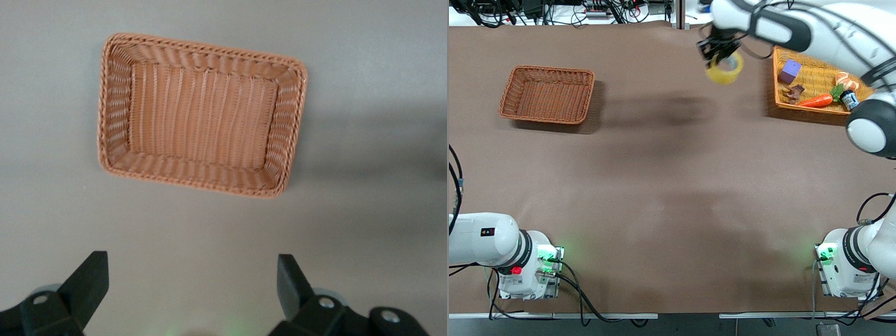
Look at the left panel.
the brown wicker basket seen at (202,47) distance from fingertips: 38.9 centimetres
